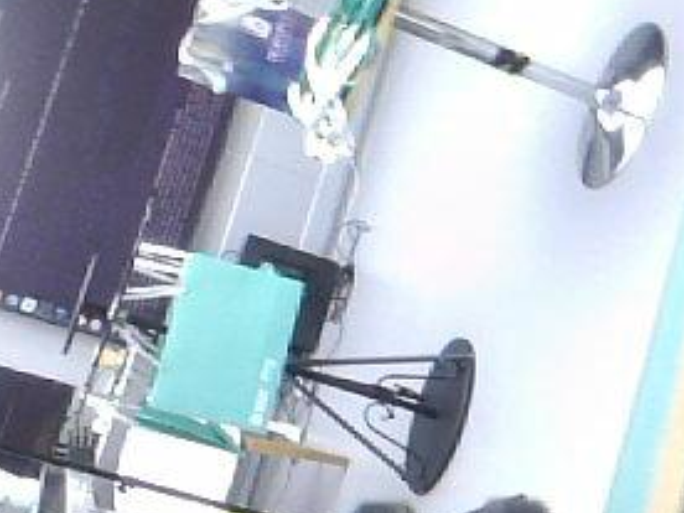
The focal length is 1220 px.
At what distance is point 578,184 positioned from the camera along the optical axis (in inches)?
119.27

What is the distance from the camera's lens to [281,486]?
448.4cm

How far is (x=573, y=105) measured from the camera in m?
3.220

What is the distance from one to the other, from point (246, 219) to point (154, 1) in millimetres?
920

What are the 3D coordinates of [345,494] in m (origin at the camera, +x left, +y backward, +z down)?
(-0.013, -3.967, 0.771)

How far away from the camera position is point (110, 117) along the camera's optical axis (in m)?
4.863

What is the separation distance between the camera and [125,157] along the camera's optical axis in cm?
487.0

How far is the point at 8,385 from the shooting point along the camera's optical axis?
461.3 cm

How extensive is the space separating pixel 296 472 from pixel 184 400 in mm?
1347

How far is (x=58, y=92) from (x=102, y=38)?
27.2 centimetres

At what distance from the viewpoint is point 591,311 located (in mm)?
2731

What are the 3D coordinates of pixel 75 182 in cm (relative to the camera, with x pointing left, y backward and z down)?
(101.9, -483.9, -28.6)

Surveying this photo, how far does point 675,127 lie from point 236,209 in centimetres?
257.4

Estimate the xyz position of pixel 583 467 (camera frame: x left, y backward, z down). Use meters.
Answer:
(-0.506, -2.532, 0.443)

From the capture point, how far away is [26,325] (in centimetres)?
483.1

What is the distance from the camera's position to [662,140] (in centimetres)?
264.1
